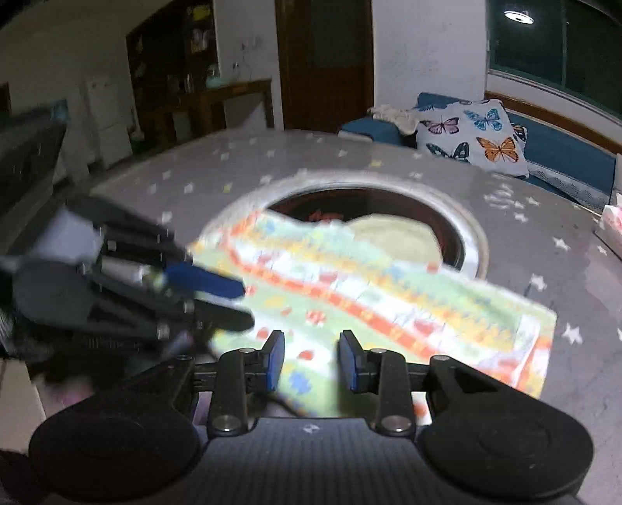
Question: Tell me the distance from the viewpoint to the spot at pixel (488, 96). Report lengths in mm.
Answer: Looks like 1494 mm.

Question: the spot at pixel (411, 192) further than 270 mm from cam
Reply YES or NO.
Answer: YES.

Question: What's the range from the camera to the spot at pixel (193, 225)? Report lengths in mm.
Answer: Depth: 335 mm.

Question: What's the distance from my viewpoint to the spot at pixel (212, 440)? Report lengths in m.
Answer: Approximately 0.049 m.

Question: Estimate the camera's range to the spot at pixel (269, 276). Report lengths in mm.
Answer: Approximately 229 mm.

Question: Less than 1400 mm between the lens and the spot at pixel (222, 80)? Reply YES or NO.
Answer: NO.

